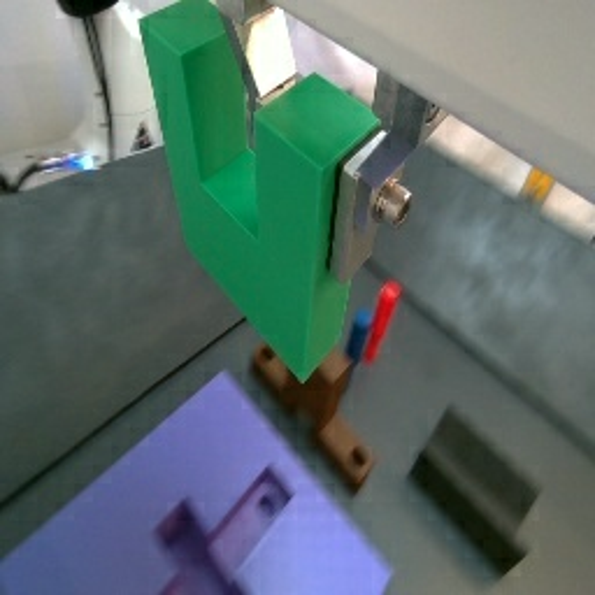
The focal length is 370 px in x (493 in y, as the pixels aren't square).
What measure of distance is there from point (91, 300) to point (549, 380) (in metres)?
0.628

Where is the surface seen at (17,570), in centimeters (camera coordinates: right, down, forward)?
(-21.0, 15.6, 27.9)

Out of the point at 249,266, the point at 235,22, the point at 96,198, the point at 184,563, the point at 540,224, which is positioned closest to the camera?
the point at 235,22

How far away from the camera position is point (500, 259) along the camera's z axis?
23.16 inches

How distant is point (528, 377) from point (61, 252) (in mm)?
641

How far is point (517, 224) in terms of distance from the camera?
58.7 cm

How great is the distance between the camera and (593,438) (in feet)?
1.659

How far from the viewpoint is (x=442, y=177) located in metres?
0.645

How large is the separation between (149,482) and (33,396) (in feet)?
0.483

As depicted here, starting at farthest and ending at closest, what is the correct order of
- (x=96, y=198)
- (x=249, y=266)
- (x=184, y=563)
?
1. (x=96, y=198)
2. (x=184, y=563)
3. (x=249, y=266)

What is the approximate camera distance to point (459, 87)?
0.216 feet

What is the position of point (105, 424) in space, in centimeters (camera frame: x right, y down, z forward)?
(-21.3, 10.7, 41.6)

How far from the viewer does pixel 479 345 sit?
0.579m

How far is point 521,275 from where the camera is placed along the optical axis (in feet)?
1.878

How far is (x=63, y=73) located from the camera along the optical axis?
2.353 feet

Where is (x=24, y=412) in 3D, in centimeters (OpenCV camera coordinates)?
(-26.8, 8.5, 36.3)

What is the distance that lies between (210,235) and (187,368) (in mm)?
324

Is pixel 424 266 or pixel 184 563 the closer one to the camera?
pixel 184 563

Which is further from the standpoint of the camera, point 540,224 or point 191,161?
point 540,224

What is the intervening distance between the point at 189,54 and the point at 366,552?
32.6 cm

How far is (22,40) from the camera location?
655mm

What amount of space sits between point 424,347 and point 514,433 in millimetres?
150

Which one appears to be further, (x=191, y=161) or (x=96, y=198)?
(x=96, y=198)
